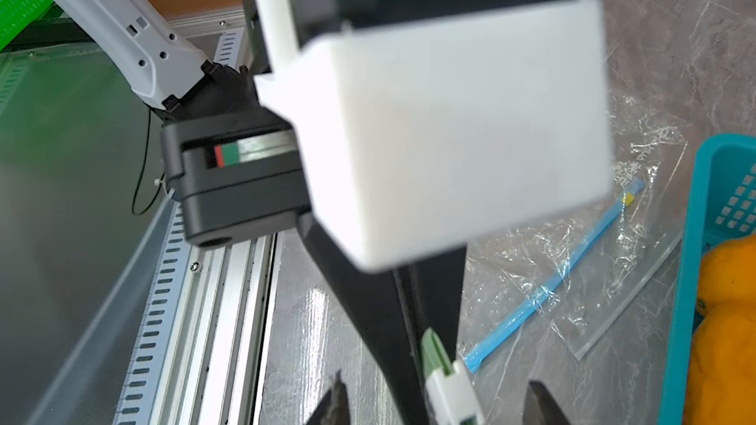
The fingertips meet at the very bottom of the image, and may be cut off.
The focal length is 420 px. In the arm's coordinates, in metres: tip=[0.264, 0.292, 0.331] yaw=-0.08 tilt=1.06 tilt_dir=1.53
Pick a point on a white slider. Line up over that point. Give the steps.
White slider: pixel (454, 398)
Going straight down, the gripper lands at: (439, 406)
Offset right in the image ~ 0.004 m
Offset up in the image ~ 0.001 m
Image right, in the arm's axes = (cos(yaw), sin(yaw)) = (cos(-0.08), sin(-0.08)) = (0.997, -0.080)
Image up, in the arm's axes = (-sin(yaw), cos(yaw)) = (0.080, 0.997)
Move = offset right * image right + offset up * image up = 0.004 * (0.997, -0.080) + 0.001 * (0.080, 0.997) = (0.004, 0.001) m
New position = tip + move = (0.264, 0.292) + (0.004, 0.001) = (0.268, 0.293) m
Distance to move = sqrt(0.004**2 + 0.001**2) = 0.004 m
Lined up before moving (within 0.02 m)? 0.004 < 0.02, so yes
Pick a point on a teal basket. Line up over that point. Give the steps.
Teal basket: pixel (687, 319)
Going straight down, the gripper lands at: (439, 406)
Offset right in the image ~ 0.158 m
Offset up in the image ~ 0.072 m
Image right, in the arm's axes = (cos(yaw), sin(yaw)) = (cos(-0.08), sin(-0.08)) = (0.997, -0.080)
Image up, in the arm's axes = (-sin(yaw), cos(yaw)) = (0.080, 0.997)
Move = offset right * image right + offset up * image up = 0.158 * (0.997, -0.080) + 0.072 * (0.080, 0.997) = (0.163, 0.059) m
New position = tip + move = (0.264, 0.292) + (0.163, 0.059) = (0.427, 0.351) m
Distance to move = sqrt(0.163**2 + 0.059**2) = 0.173 m
Lined up before moving (within 0.02 m)? 0.173 >= 0.02, so no
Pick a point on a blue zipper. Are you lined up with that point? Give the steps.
Blue zipper: pixel (554, 283)
Going straight down, the gripper lands at: (439, 406)
Offset right in the image ~ 0.091 m
Offset up in the image ~ 0.135 m
Image right, in the arm's axes = (cos(yaw), sin(yaw)) = (cos(-0.08), sin(-0.08)) = (0.997, -0.080)
Image up, in the arm's axes = (-sin(yaw), cos(yaw)) = (0.080, 0.997)
Move = offset right * image right + offset up * image up = 0.091 * (0.997, -0.080) + 0.135 * (0.080, 0.997) = (0.102, 0.127) m
New position = tip + move = (0.264, 0.292) + (0.102, 0.127) = (0.366, 0.419) m
Distance to move = sqrt(0.102**2 + 0.127**2) = 0.163 m
Lined up (within 0.02 m)? 0.163 >= 0.02, so no
